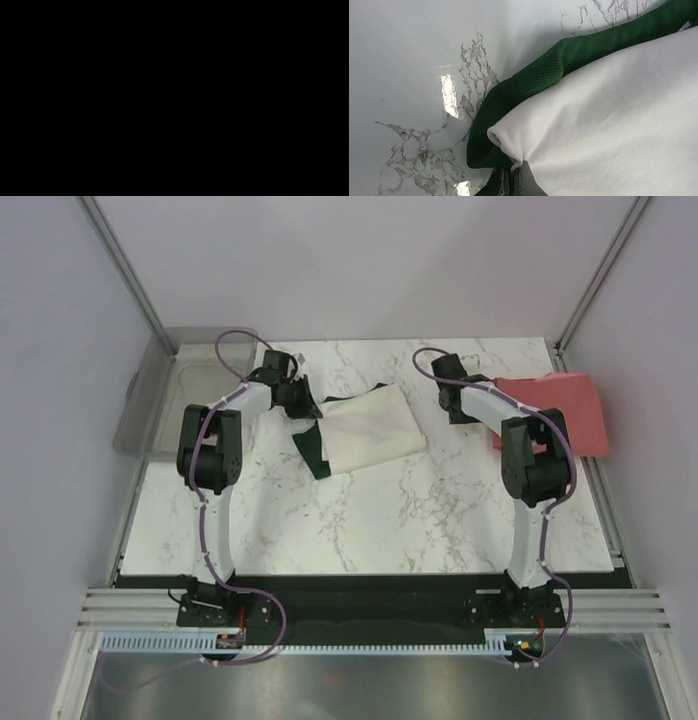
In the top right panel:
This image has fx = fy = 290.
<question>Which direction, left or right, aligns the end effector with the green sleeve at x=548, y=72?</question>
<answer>I'm going with right.</answer>
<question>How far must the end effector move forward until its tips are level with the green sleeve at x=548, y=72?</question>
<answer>I'd say 3.1 cm.</answer>
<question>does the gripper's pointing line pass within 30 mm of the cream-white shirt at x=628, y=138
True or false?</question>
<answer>False</answer>
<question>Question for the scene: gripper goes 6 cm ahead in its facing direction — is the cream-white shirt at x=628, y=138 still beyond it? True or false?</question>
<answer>False</answer>
